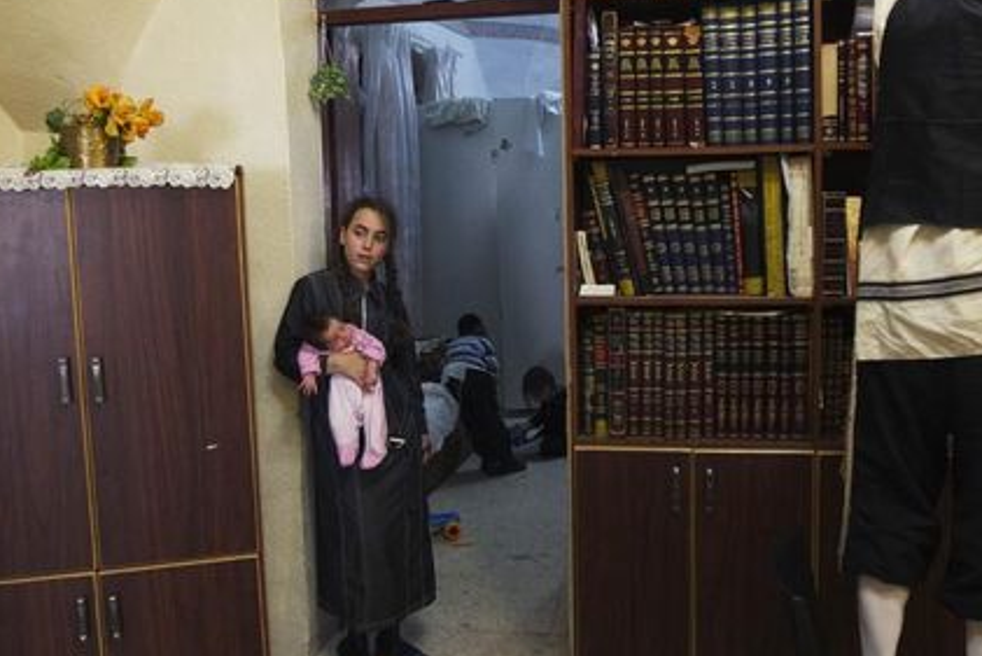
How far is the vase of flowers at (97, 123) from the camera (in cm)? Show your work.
Edges: (45, 125), (165, 119)
Actual span: about 30.1 cm
Span in the image = sqrt((165 - 45)^2 + (125 - 119)^2) = 120 px
Focal length: about 920 px
Distance = focal length * actual span / span in the image = 920 * 30.1 / 120 = 230.8 cm
